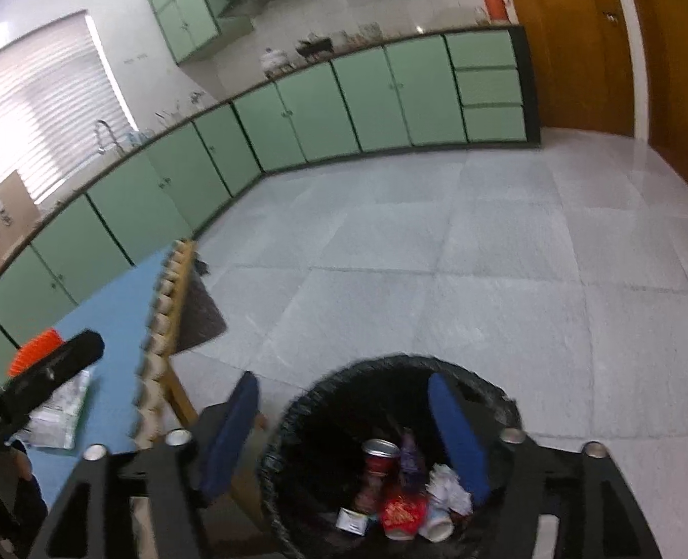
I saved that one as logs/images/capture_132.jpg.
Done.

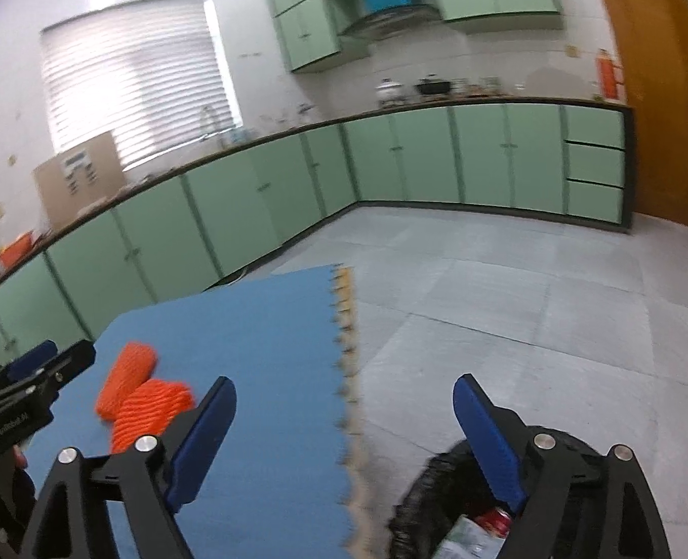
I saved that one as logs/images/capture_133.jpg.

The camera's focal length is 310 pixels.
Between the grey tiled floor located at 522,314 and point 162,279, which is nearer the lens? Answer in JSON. {"result": "grey tiled floor located at 522,314"}
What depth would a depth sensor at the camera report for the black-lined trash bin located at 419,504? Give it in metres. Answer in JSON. {"result_m": 0.332}
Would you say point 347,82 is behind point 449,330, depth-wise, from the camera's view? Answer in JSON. {"result": true}
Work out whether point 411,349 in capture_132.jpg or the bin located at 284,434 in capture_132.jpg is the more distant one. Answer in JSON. {"result": "point 411,349 in capture_132.jpg"}
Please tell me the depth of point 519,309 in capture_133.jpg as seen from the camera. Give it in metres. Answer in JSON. {"result_m": 1.047}
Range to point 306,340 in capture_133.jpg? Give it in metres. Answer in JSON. {"result_m": 0.361}
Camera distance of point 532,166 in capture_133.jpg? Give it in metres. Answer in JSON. {"result_m": 1.542}
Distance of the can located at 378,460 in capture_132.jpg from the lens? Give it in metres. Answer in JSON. {"result_m": 0.438}
